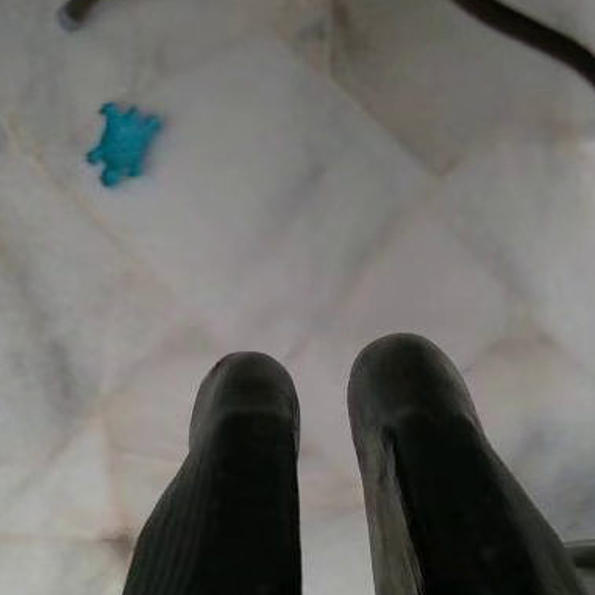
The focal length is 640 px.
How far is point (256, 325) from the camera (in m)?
0.680
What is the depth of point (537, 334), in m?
0.646
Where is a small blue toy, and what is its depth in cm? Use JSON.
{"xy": [122, 149], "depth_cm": 68.9}
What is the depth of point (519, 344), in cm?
64.8
